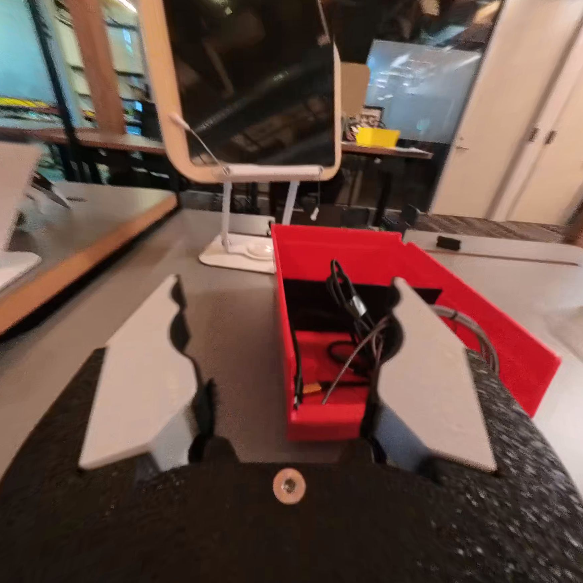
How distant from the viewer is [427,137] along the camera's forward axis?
3.707 m

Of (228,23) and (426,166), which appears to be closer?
(228,23)

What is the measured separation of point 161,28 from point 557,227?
18.872 feet

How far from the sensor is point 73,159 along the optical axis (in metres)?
1.637

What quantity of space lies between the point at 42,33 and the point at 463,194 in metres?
4.648

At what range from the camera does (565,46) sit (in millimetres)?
3251

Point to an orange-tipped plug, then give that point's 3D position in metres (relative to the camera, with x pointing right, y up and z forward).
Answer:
[312,389], at (0.021, -0.101, 0.273)

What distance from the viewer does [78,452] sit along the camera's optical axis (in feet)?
0.184

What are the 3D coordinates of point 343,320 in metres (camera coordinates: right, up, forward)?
(0.067, -0.038, 0.353)

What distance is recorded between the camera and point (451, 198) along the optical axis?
4103 mm

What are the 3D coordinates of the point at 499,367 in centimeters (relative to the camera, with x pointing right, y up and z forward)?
(19.3, -7.2, 25.2)

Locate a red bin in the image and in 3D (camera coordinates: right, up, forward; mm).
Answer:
[507, 346], at (198, -51, 250)

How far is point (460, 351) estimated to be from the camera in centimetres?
8.5

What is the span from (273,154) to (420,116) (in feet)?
13.364

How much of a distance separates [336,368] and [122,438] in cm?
27.5

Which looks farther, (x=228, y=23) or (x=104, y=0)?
(x=104, y=0)

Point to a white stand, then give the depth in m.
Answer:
[243,252], 0.546 m

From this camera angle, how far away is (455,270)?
60.0cm

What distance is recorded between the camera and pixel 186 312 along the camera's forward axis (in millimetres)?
375

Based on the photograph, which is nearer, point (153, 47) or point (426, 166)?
point (153, 47)
